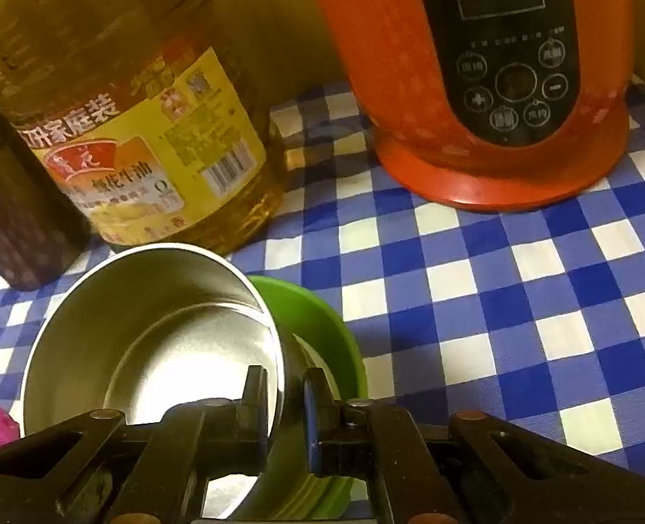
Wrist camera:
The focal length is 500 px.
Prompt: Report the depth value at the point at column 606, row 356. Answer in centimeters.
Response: It's about 23.0 cm away.

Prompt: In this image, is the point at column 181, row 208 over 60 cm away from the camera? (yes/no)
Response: no

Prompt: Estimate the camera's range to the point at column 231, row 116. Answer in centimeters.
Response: About 32.5 cm.

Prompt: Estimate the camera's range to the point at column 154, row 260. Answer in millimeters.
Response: It's 176 mm away.

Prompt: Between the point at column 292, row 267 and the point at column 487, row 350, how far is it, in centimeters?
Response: It comes to 14.7 cm.

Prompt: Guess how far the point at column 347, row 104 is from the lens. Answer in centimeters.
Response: It's about 45.6 cm away.

